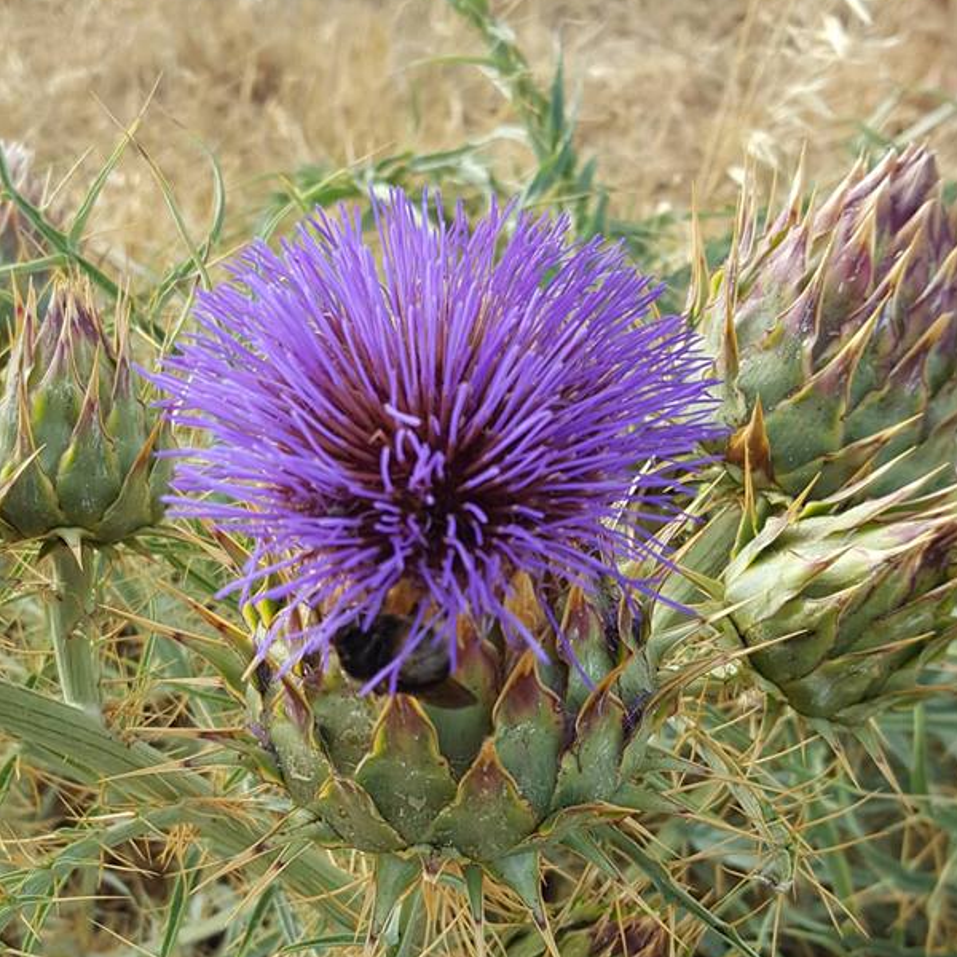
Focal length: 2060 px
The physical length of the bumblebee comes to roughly 21 millimetres.
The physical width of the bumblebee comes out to 11 millimetres.
